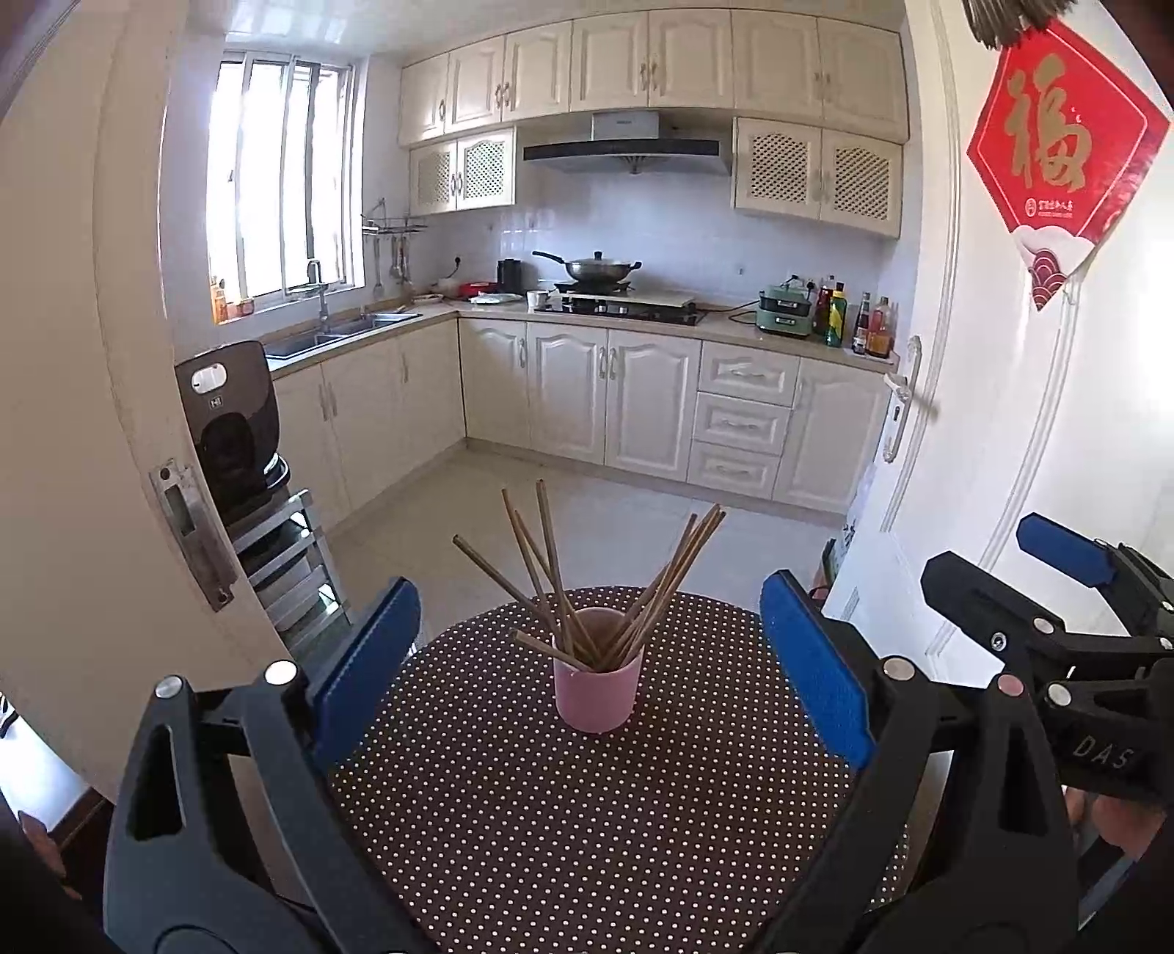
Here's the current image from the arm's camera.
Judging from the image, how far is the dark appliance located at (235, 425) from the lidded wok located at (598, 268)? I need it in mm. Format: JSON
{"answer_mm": 1745}
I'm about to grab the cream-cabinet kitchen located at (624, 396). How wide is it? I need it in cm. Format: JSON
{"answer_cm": 38.3}
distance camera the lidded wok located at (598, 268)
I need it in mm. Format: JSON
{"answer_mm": 2004}
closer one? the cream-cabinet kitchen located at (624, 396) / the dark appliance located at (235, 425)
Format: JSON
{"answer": "dark appliance"}
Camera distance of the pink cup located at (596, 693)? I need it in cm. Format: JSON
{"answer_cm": 34.9}
